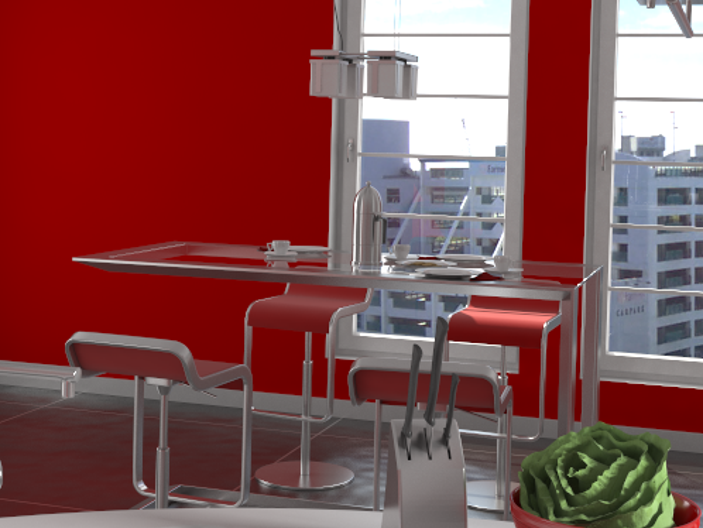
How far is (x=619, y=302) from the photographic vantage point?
20.2ft

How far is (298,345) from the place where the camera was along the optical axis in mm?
6551

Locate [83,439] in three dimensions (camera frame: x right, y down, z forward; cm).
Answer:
(-124, 81, 589)

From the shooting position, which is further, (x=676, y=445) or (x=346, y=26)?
(x=346, y=26)

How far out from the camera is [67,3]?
679 cm

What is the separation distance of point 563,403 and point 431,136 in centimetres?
275

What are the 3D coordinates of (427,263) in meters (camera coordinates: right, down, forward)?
(0.26, 0.00, 4.28)

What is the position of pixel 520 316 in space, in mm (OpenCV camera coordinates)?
(671, 208, 5013)

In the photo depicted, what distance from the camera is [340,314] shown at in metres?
5.12

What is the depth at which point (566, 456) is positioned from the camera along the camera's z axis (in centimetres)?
157

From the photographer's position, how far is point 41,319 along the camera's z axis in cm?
700

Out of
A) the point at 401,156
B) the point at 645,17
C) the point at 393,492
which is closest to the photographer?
the point at 393,492

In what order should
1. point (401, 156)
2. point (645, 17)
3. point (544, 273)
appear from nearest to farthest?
point (544, 273) → point (645, 17) → point (401, 156)

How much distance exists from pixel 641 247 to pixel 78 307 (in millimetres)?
3042

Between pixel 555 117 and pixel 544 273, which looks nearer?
pixel 544 273

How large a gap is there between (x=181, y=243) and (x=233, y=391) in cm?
188

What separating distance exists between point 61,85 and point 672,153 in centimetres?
328

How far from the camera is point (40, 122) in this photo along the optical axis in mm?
6896

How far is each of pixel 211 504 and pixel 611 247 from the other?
291 centimetres

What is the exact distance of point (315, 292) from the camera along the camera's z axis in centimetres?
546

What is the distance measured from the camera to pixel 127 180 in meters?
6.76

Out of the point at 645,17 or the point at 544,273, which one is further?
the point at 645,17

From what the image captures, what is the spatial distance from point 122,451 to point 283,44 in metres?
2.21
